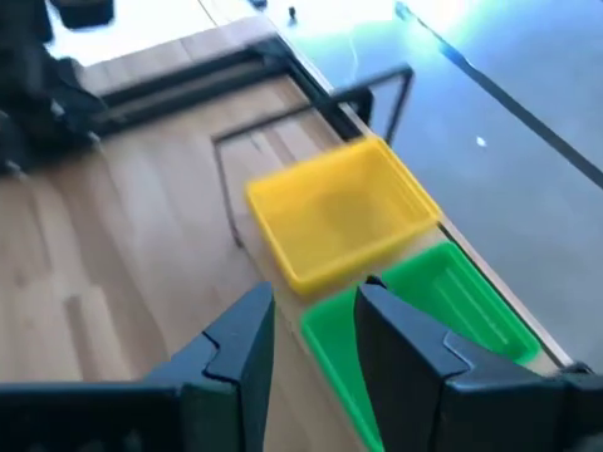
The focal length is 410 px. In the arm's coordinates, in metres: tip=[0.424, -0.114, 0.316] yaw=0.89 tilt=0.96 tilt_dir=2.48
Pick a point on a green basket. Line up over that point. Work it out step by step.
Green basket: at (461, 293)
Going straight down, the gripper lands at: (295, 444)
Error right in the picture ≈ 0.148 m
Error up in the picture ≈ 0.110 m
Picture right, in the arm's axes = (cos(yaw), sin(yaw)) = (cos(0.89), sin(0.89)) = (0.629, 0.777)
Picture up, in the arm's axes = (-sin(yaw), cos(yaw)) = (-0.777, 0.629)
Move = error right · picture right + error up · picture up = 0.148 · (0.629, 0.777) + 0.110 · (-0.777, 0.629) = (0.008, 0.184) m
New position = tip + move = (0.424, -0.114) + (0.008, 0.184) = (0.432, 0.070) m
Distance to move = √(0.008² + 0.184²) = 0.184 m
Lined up before the move (within 0.02 m)? 0.184 ≥ 0.02, so no
